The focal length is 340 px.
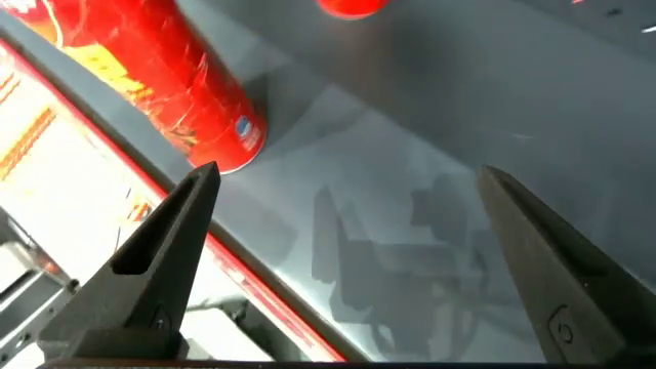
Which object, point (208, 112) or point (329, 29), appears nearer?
point (208, 112)

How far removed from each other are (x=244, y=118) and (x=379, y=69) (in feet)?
0.427

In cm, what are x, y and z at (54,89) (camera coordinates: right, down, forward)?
(-25.3, -8.8, 30.8)

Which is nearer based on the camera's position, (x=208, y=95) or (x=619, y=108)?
(x=208, y=95)

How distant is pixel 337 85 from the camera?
0.282m

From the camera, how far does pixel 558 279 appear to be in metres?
0.079

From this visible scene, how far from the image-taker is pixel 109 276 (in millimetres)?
73

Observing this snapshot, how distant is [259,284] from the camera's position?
0.760 feet

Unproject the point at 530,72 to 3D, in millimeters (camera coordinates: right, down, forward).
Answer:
(164, -90, 269)

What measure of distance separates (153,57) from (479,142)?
0.220 m

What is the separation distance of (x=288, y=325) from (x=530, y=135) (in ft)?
0.734

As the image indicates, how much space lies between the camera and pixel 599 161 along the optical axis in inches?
9.39

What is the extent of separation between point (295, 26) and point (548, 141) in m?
0.234

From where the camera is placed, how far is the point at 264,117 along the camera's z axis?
271 millimetres

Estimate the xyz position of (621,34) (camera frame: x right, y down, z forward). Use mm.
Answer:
(238, -121, 269)

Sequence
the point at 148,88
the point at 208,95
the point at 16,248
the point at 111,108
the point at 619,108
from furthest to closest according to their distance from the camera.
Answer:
1. the point at 16,248
2. the point at 111,108
3. the point at 619,108
4. the point at 208,95
5. the point at 148,88

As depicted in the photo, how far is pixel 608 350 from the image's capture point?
0.065m

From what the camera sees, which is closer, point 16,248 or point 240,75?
point 240,75

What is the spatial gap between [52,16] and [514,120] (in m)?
0.276

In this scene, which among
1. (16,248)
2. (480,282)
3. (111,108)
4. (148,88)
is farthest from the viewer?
(16,248)

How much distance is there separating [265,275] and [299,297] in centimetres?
2.9

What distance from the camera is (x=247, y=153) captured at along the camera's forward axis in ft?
0.813

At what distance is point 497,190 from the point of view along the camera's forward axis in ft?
0.352
